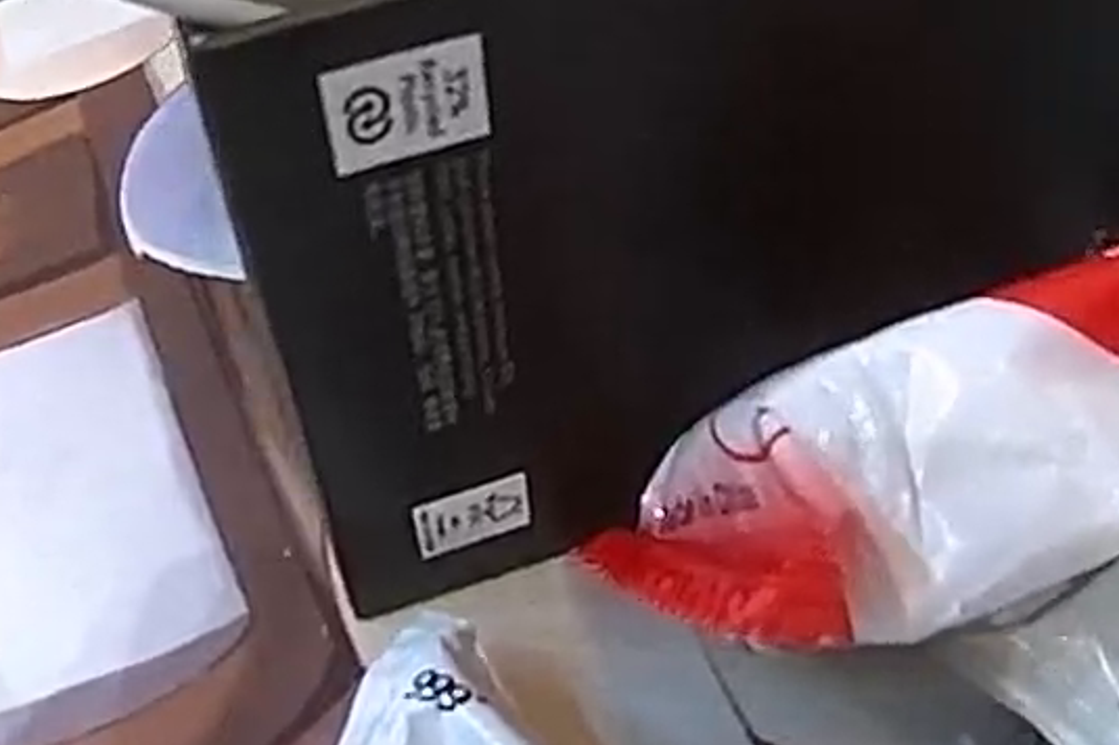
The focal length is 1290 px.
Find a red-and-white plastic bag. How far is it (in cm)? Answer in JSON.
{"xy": [967, 461], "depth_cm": 9.6}
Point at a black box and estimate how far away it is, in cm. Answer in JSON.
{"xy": [536, 206], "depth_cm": 10.7}
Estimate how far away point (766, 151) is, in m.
0.11
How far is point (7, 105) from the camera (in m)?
0.22
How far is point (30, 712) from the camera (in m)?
0.14
